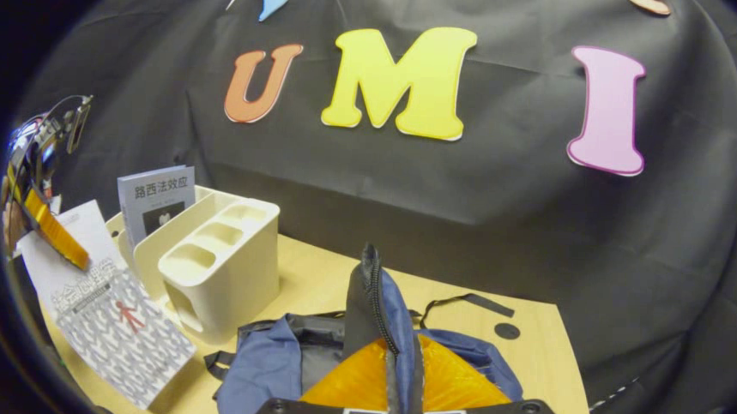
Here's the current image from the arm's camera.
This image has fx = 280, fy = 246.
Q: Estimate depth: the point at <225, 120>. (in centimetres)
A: 88.7 cm.
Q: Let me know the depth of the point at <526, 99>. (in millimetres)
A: The depth is 447 mm.
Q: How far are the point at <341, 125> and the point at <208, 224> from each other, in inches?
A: 16.3 in or so.
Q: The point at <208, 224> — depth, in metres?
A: Roughly 0.433 m from the viewpoint.
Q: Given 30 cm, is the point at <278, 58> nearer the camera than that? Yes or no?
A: no
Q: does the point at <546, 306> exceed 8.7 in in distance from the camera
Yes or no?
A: yes
